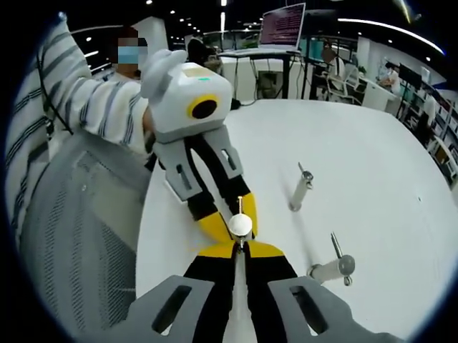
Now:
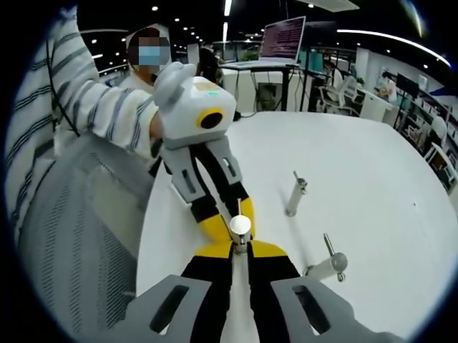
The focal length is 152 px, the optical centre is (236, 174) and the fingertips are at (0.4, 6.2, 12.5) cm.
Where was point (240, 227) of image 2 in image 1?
[240, 228]
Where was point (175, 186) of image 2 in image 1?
[169, 183]
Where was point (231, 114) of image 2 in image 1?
[227, 102]
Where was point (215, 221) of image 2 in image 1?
[213, 219]
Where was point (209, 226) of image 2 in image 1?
[207, 225]
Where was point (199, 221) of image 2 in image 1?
[197, 220]
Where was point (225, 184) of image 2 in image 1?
[224, 179]
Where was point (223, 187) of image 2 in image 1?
[222, 182]
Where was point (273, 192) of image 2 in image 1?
[276, 184]
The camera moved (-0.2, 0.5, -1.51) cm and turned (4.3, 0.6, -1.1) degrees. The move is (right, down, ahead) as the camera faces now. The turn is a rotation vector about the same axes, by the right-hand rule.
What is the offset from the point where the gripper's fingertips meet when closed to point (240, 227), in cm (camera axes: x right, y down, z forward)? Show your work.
Match in image 1: (240, 228)
Lens distortion: small
Without the rotation = (240, 228) rotated by (-4.3, -0.6, 1.1) degrees = (237, 241)
Parallax in y = 241 - 227 = 14 px
Pixels from centre = 241 - 174 = 67 px
Depth = (focal length · move down - pixels from centre · move ahead) / parallax = (152 · 0.5 - 67 · (-1.51)) / 14 = (76 - (-101.17)) / 14 = 177.17 / 14 = 12.7 cm
Right of the camera ≈ 0.3 cm
Down from the camera ≈ 4.6 cm
From the fingertips = (right, down, depth) - fingertips = (0.3, 4.6, 12.7) - (0.4, 6.2, 12.5) = (-0.1, -1.6, 0.2) cm
Is that point where the fingertips would close? maybe
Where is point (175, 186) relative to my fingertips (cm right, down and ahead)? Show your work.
Match in image 1: (169, 183)
Lens distortion: small
Without the rotation = (169, 183) rotated by (-4.3, -0.6, 1.1) degrees = (166, 193)
Parallax in x = 166 - 175 = -9 px, too small to triangulate
Depth by eye ≈ 14.2 cm
Right of the camera ≈ -6.1 cm
Down from the camera ≈ 1.2 cm
From the fingertips = (right, down, depth) - fingertips = (-6.1, 1.2, 14.2) - (0.4, 6.2, 12.5) = (-6.5, -5.0, 1.7) cm
Is that point where the fingertips would close? no
